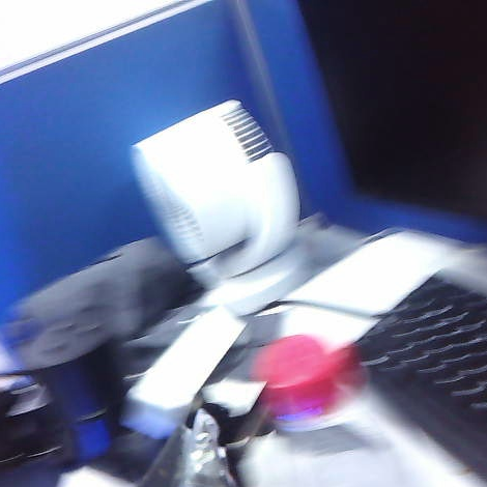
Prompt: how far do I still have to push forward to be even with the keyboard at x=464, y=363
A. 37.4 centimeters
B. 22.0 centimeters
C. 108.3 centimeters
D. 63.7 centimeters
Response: B

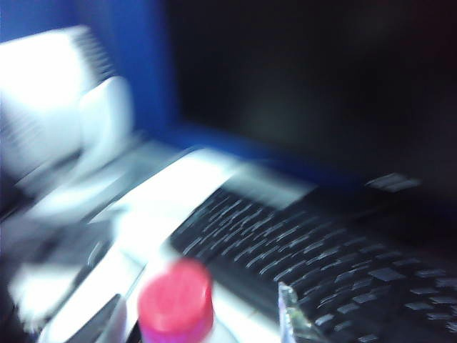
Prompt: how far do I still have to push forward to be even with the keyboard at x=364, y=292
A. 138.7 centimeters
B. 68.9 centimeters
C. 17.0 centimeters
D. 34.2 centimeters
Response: C

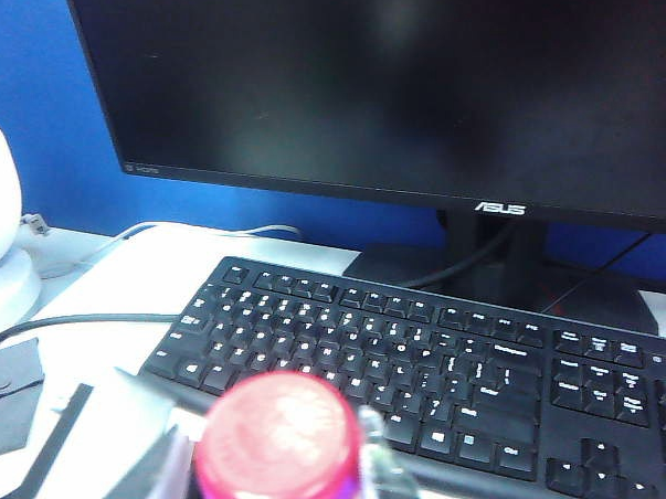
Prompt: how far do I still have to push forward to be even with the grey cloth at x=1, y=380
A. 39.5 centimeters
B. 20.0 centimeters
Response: B

